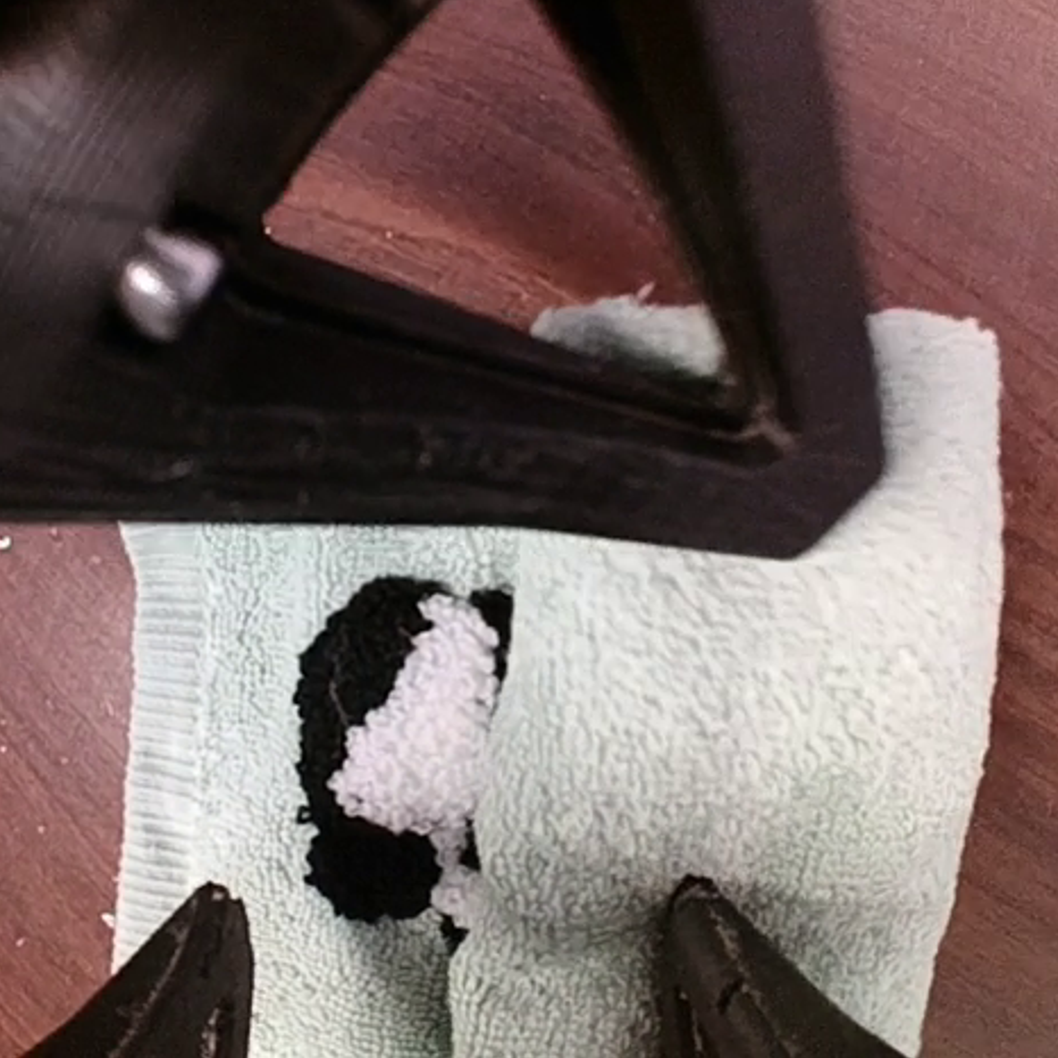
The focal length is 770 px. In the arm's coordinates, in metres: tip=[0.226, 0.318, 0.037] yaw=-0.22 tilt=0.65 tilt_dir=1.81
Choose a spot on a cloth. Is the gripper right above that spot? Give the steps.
Cloth: pixel (759, 727)
Spot straight below the gripper: (453, 925)
Gap right in the picture ~ 0.038 m
Gap up in the picture ~ 0.027 m
Picture right, in the arm's axes = (cos(yaw), sin(yaw)) = (cos(-0.22), sin(-0.22)) = (0.976, -0.218)
Picture up, in the arm's axes = (-sin(yaw), cos(yaw)) = (0.218, 0.976)
Move = gap right * picture right + gap up * picture up = 0.038 * (0.976, -0.218) + 0.027 * (0.218, 0.976) = (0.043, 0.018) m
Target = tip + move = (0.226, 0.318) + (0.043, 0.018) = (0.269, 0.336) m
Distance to move = sqrt(0.043**2 + 0.018**2) = 0.047 m
Lined up (within 0.02 m)? 0.047 >= 0.02, so no
